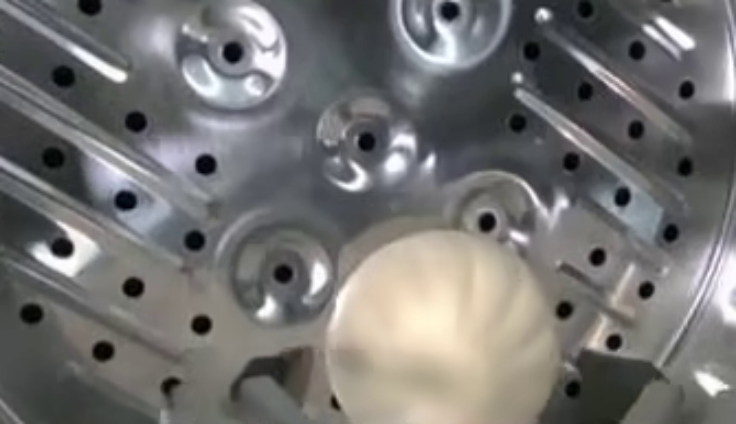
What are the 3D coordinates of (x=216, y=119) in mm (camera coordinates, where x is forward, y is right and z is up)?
(233, -48, 30)

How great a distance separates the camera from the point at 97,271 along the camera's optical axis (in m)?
0.23

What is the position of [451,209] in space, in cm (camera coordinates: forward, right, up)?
(25.1, 3.0, 0.1)

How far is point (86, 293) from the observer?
0.768 ft

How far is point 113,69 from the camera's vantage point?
0.739ft

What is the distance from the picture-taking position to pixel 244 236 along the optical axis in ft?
0.79

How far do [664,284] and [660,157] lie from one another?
49 millimetres

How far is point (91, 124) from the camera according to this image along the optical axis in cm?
22.7

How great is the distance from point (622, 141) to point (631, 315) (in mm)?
66

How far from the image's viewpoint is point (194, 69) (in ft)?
0.75

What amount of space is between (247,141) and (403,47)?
6.0 cm

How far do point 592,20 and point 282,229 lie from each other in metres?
0.13

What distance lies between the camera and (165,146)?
0.23m

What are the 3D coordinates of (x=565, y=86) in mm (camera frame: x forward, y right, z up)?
(252, 71, 45)

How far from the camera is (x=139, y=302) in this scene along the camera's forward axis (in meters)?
0.24

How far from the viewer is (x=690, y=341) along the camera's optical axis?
0.26 m

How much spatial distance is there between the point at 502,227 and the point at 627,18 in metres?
0.09

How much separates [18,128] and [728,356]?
245mm
